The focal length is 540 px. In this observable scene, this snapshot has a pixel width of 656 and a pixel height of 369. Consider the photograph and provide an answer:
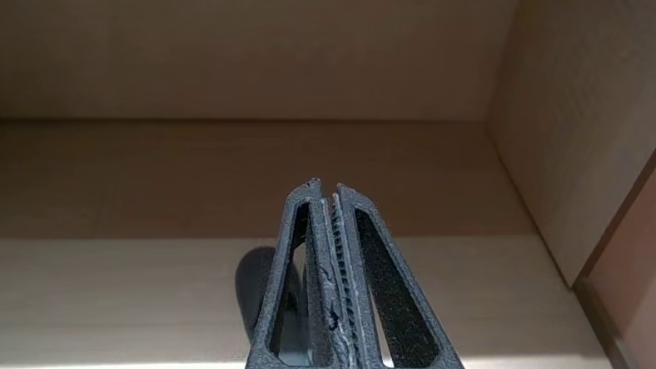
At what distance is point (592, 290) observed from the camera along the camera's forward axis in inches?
35.88

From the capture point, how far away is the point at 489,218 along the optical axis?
1085 millimetres

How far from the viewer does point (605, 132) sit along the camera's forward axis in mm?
869

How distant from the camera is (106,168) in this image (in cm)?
111.1

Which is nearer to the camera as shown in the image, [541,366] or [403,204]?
[541,366]

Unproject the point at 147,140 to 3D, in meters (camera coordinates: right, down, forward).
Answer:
(-0.409, -0.099, 1.190)

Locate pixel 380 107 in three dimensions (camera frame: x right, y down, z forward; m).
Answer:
(0.120, -0.179, 1.293)

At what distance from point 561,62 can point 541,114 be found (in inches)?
4.23

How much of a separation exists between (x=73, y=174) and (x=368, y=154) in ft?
2.084

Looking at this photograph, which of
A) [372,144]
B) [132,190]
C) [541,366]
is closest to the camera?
[541,366]

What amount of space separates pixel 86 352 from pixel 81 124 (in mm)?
625

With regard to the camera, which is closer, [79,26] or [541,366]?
[541,366]

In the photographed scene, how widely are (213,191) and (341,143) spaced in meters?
0.322

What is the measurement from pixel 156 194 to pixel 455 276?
0.600 m

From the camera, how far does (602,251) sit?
2.925ft

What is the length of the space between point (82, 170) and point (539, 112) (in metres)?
0.931

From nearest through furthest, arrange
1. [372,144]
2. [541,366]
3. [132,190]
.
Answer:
[541,366]
[132,190]
[372,144]

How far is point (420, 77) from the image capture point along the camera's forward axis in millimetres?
1253

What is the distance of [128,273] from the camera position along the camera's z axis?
90.6cm

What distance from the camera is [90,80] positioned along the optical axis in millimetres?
1175

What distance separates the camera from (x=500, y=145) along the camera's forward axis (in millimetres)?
1239

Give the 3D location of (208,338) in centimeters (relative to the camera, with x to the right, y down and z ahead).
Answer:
(-19.1, 24.5, 82.5)

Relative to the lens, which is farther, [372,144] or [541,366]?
[372,144]
